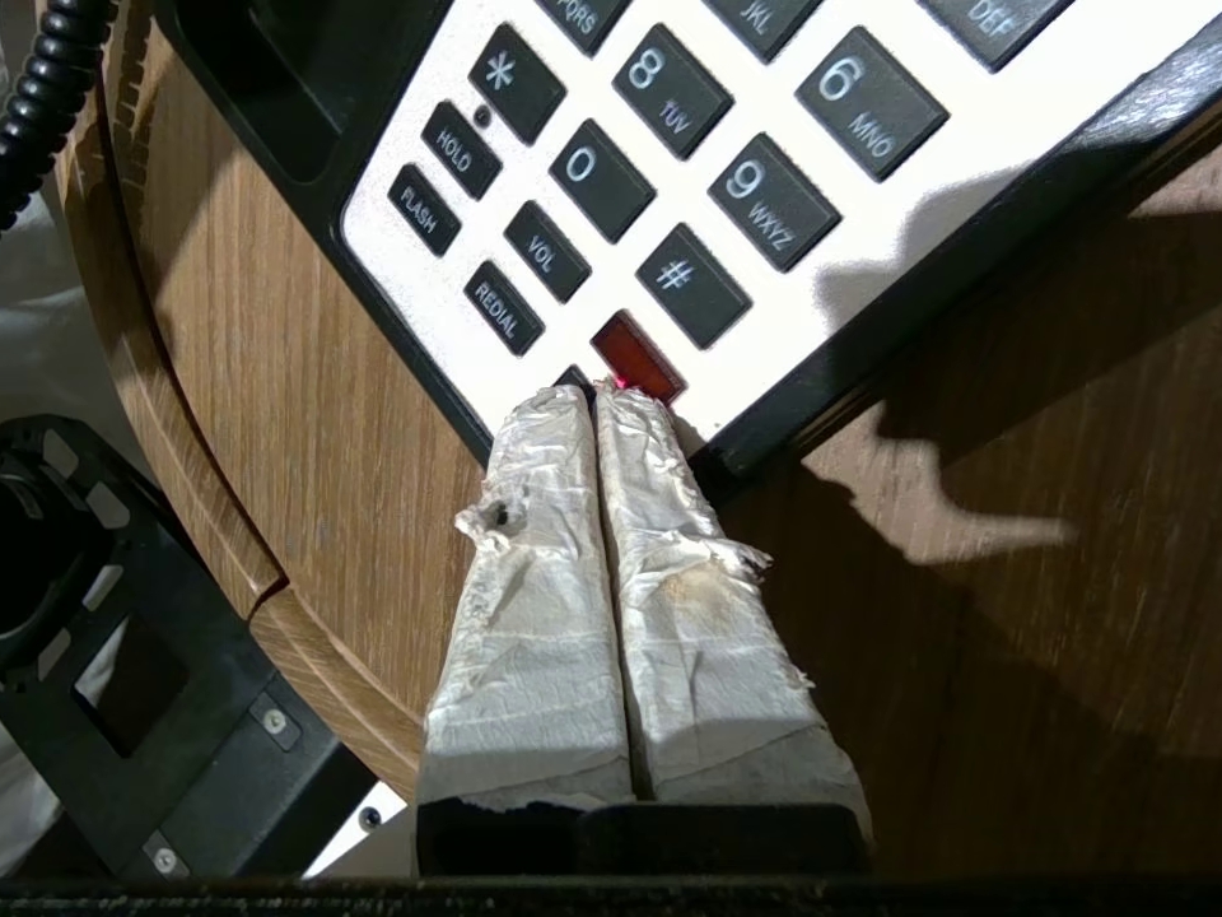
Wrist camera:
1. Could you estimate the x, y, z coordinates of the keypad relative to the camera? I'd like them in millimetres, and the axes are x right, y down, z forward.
(-1, -57, 121)
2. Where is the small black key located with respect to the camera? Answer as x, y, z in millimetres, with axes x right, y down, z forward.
(40, -42, 94)
